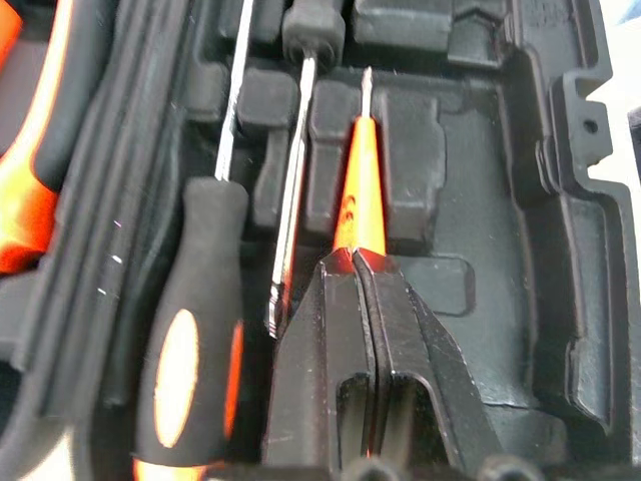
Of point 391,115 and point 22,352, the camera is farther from point 391,115.
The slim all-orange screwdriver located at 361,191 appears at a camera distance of 11.6 centimeters.
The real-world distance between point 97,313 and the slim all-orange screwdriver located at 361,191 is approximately 7.7 centimeters.
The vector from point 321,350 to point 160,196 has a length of 7.1 centimeters.
